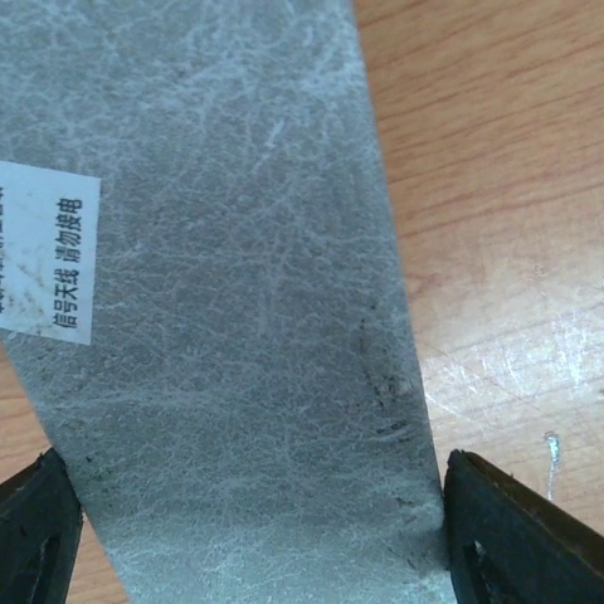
Query: L/R offset to the white label from the tips? Tell me briefly.
Result: Close to 34mm to the left.
Query: vertical distance from gripper axis to the white label (tool frame)? Tell me briefly.
Result: 53mm up in the wrist view.
